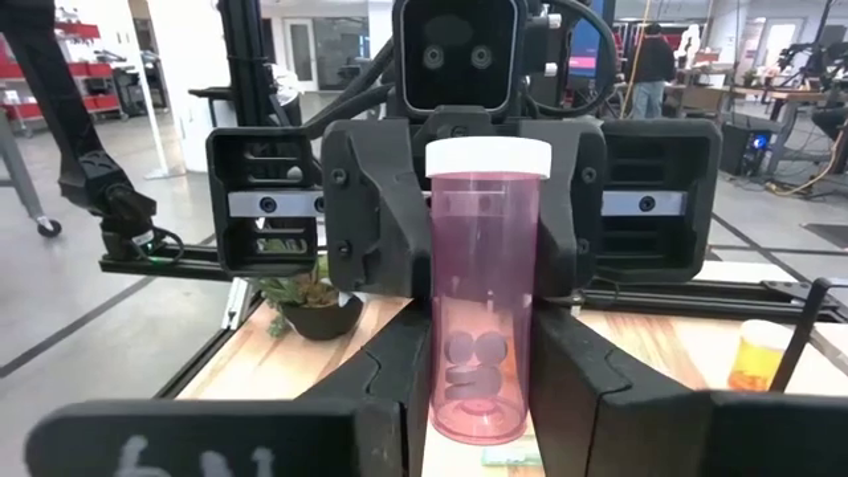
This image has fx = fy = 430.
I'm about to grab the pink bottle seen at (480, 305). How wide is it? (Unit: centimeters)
2.1
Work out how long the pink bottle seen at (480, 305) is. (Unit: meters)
0.057
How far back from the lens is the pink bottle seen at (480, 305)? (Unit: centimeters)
8.9
